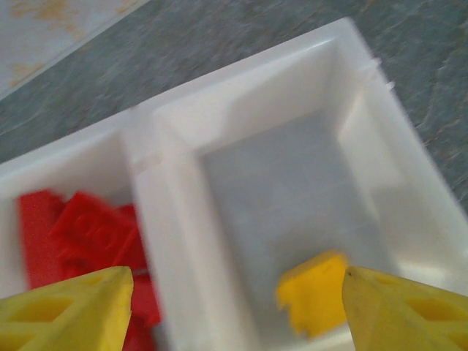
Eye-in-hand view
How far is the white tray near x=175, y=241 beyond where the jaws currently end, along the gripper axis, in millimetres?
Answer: 35 mm
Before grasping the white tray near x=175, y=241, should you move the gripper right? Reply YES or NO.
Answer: NO
